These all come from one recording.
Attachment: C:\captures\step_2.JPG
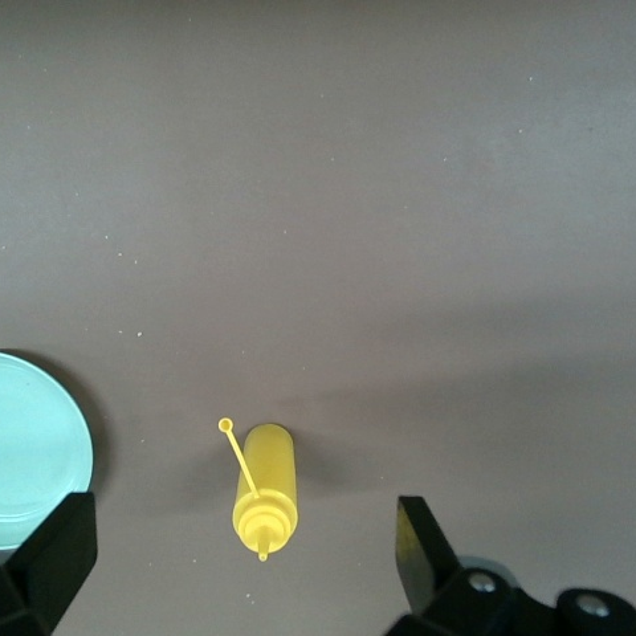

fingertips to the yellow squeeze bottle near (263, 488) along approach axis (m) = 0.202
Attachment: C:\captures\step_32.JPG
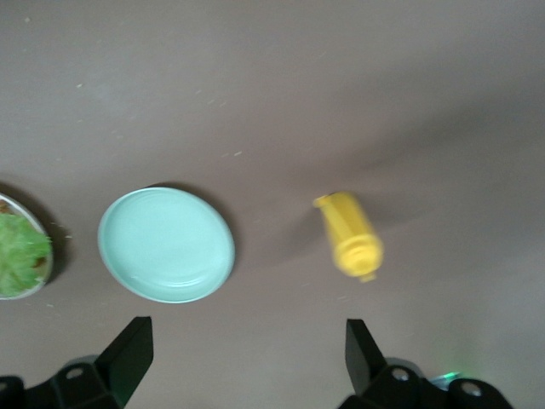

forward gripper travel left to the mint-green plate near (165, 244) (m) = 0.349
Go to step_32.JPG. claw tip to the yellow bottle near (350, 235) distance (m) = 0.224
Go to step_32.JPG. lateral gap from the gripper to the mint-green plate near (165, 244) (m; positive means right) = -0.156
